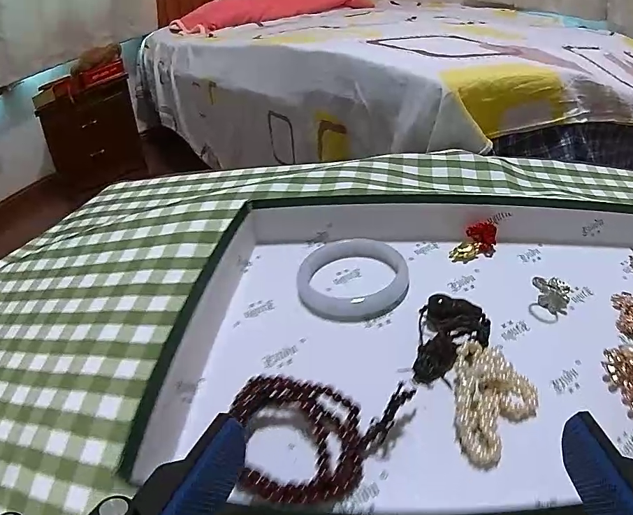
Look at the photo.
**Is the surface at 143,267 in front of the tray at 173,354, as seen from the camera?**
nope

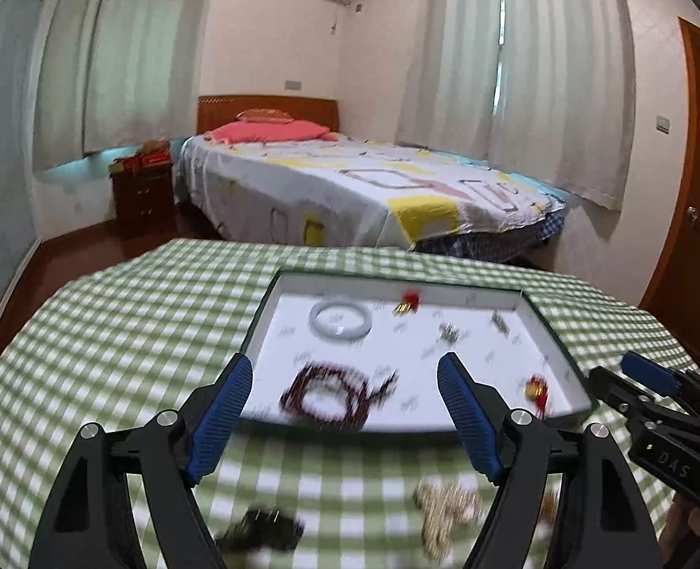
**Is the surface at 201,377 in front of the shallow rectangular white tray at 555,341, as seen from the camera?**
yep

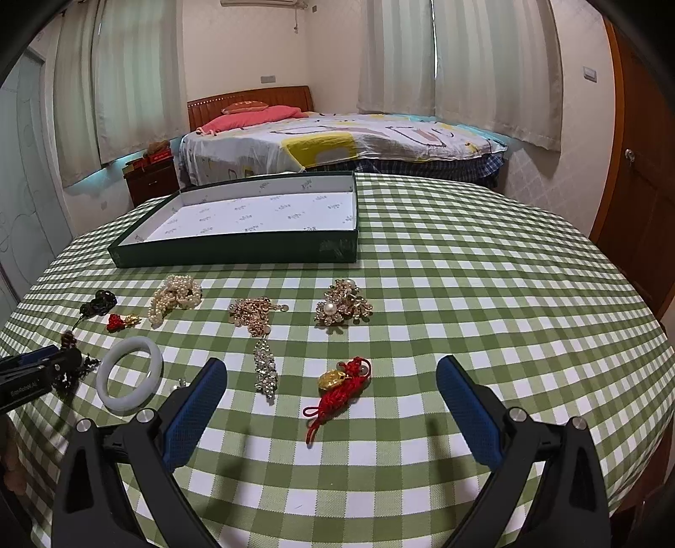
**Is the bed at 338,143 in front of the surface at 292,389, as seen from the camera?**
nope

